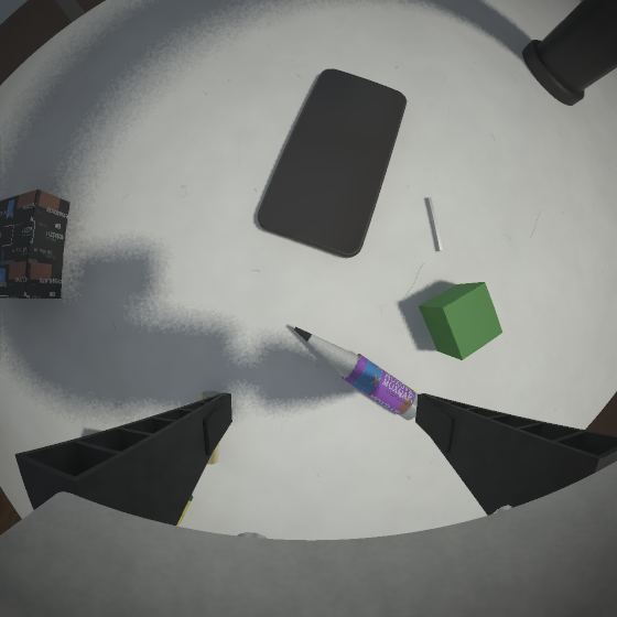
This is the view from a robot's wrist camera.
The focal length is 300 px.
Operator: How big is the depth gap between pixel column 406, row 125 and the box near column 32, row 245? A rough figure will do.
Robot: 5 cm
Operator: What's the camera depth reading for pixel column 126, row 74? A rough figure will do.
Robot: 17 cm
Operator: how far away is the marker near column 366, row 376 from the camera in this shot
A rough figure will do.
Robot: 17 cm
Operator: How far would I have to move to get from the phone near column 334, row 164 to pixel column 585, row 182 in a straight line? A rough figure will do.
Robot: 28 cm
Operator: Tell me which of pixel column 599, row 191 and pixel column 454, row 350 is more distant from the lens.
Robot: pixel column 599, row 191
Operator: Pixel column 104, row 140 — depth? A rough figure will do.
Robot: 18 cm
